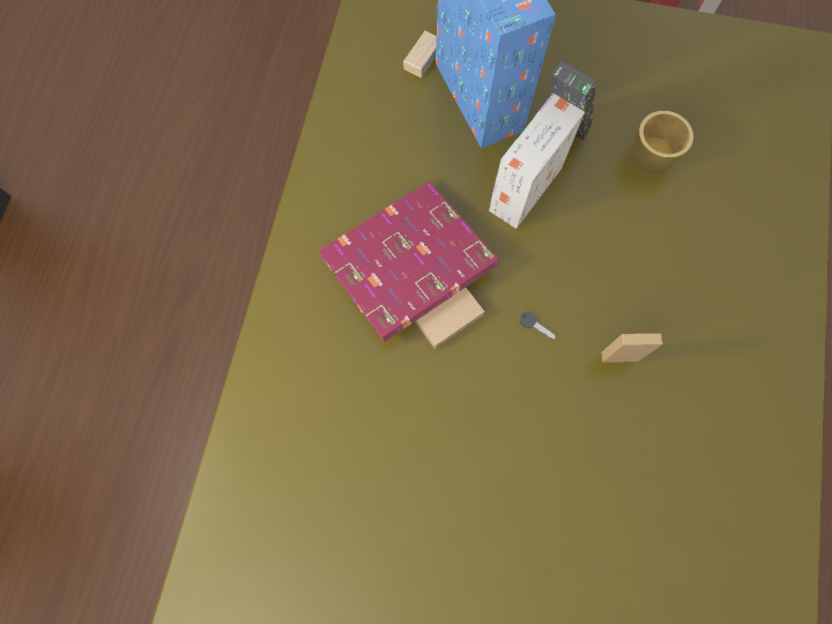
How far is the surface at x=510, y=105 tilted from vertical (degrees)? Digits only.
0
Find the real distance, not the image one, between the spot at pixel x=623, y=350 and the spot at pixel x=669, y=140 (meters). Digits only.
0.31
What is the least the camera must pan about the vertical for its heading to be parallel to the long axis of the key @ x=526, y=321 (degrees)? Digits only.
52
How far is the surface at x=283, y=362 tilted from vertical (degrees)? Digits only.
90
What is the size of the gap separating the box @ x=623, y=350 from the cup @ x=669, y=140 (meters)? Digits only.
0.24
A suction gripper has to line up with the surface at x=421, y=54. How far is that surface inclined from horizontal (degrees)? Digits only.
1
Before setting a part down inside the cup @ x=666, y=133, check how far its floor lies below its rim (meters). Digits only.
0.04
